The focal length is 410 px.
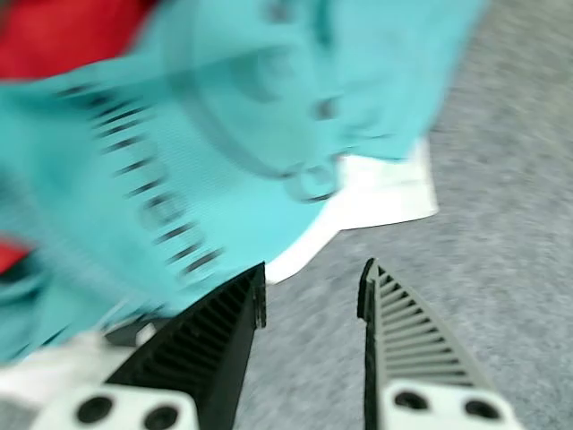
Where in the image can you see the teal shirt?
[180,161]

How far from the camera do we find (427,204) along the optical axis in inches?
8.99

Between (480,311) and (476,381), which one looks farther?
(480,311)

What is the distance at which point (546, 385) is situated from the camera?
235mm

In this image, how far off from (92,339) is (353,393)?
138mm

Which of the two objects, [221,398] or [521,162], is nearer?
[221,398]

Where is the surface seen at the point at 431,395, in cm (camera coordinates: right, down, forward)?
(2.7, 3.3, 7.3)

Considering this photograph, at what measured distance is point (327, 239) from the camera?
0.729ft

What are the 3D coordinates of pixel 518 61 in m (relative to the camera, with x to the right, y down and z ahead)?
(0.132, -0.083, 0.226)

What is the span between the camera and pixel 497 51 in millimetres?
224

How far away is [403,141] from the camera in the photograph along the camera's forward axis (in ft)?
0.706

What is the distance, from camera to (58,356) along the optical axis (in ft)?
0.631

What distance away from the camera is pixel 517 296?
233 mm

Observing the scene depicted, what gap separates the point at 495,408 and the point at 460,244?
0.176m

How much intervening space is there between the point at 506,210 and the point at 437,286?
0.194ft

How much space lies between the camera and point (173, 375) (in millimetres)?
84

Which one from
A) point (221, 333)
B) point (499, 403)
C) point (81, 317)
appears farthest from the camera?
point (81, 317)

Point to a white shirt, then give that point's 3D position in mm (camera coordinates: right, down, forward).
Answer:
(385, 192), at (57, -11, 221)

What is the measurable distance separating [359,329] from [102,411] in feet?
0.571
